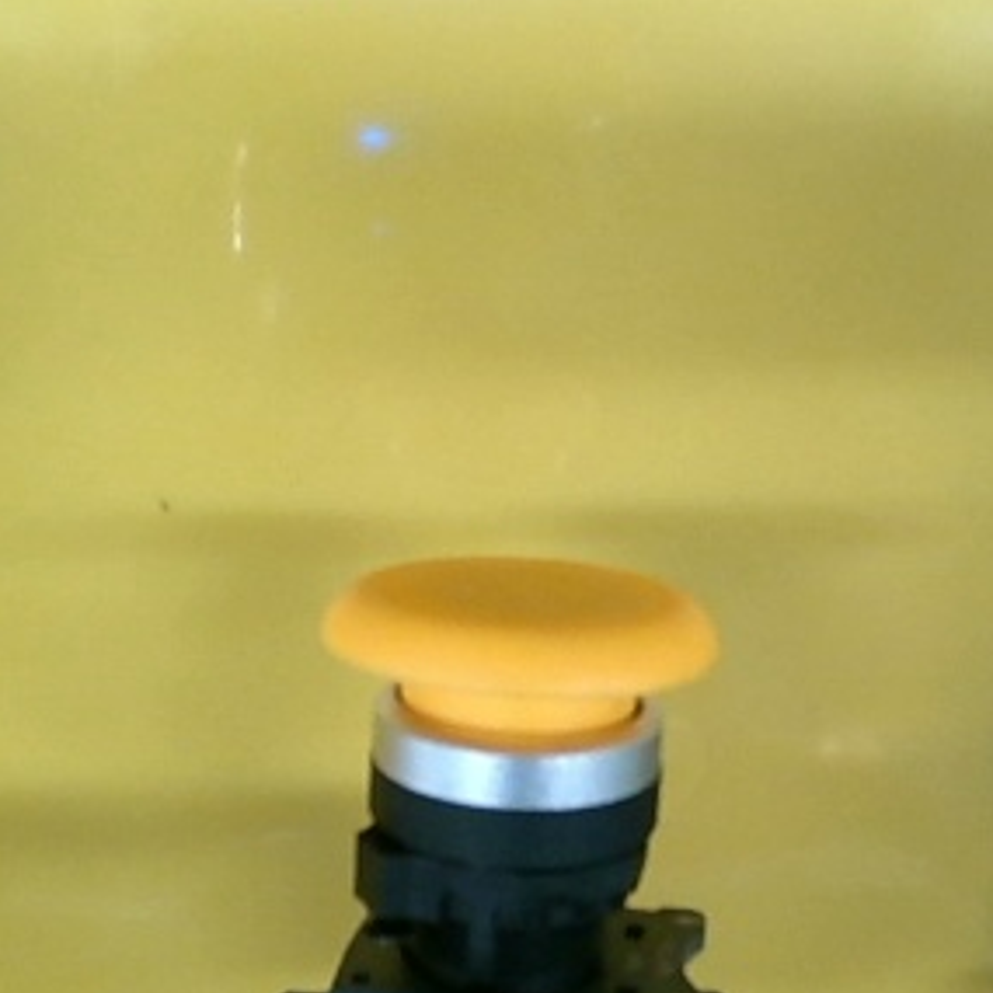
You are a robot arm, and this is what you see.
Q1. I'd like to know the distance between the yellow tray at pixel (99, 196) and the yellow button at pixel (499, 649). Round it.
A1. 8cm

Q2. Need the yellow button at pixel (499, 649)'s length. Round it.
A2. 4cm

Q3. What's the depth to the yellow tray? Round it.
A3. 16cm

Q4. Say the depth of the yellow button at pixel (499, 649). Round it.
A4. 13cm

